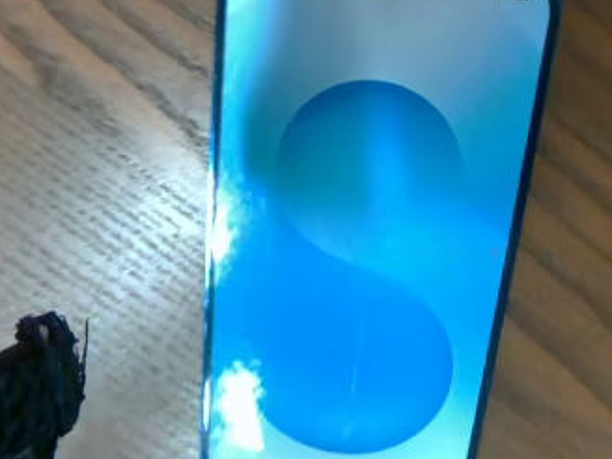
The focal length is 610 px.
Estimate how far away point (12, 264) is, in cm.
16.2
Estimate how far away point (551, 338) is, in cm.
16.4
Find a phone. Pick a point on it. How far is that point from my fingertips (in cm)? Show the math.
Where the fingertips would meet: pixel (354, 375), depth ≈ 9.5 cm
Phone: pixel (383, 47), depth ≈ 13.5 cm
Ahead = object depth − fingertip depth = 13.5 − 9.5 = 4.0 cm
Right of the fingertips ≈ 0.6 cm
Down from the fingertips ≈ -5.9 cm
Straight-line distance = √(ahead² + right² + down²) = √(4.0² + 0.6² + (-5.9)²) = 7.2 cm
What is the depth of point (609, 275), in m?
0.158
